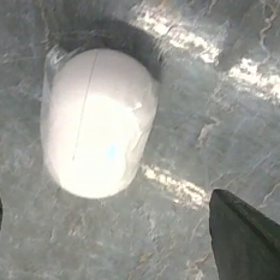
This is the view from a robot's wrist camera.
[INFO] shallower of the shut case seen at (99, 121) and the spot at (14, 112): The shut case seen at (99, 121).
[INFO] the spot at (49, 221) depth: 9.6 inches.
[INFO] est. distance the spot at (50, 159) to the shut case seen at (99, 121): 1.3 inches.
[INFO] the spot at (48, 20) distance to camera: 6.8 inches.
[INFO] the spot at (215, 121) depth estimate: 7.5 inches.
